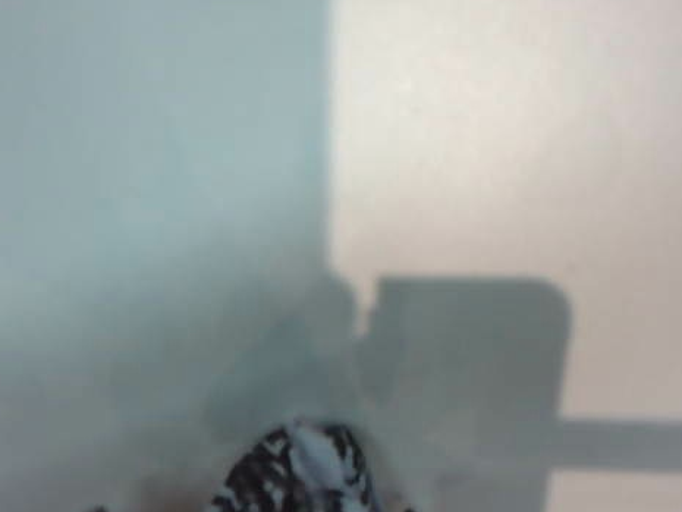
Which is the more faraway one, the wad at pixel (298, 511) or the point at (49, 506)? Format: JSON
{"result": "point at (49, 506)"}

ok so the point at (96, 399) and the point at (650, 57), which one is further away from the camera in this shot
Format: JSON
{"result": "point at (96, 399)"}

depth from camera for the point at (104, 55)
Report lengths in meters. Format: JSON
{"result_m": 0.095}

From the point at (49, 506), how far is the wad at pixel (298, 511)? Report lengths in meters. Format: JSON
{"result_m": 0.058}

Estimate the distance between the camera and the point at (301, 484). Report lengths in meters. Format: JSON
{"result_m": 0.103}

